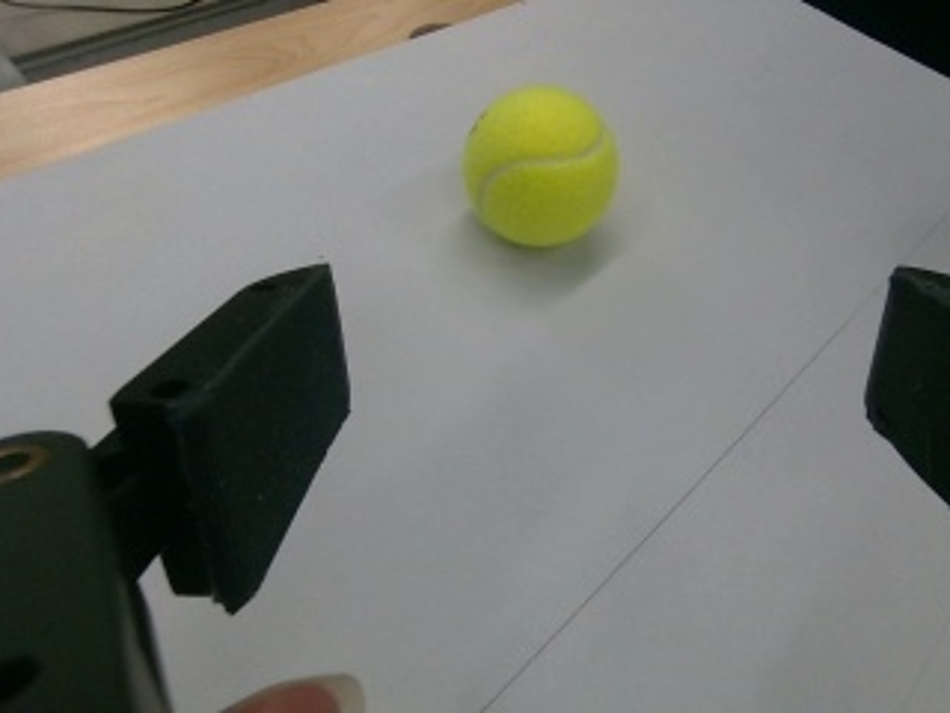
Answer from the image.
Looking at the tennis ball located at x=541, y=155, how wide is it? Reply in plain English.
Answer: I'd estimate 6.2 centimeters.
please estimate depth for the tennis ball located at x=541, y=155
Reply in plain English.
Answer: 24.9 centimeters.
